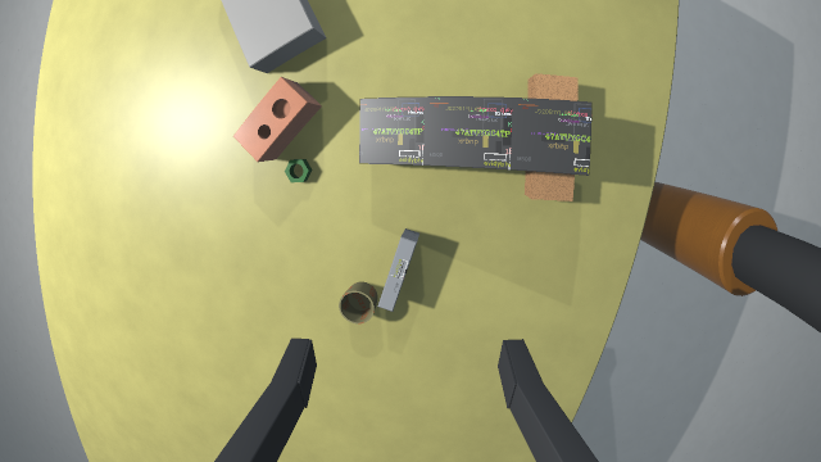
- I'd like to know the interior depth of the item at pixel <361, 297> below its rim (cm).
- 2.3 cm
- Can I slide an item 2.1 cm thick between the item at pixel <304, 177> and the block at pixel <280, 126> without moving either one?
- no
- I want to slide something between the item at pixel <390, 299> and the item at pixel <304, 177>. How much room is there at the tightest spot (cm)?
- 9.4 cm
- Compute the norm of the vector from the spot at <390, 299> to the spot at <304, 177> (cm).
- 12.3 cm
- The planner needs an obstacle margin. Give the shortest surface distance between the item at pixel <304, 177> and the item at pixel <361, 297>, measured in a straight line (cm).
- 9.8 cm
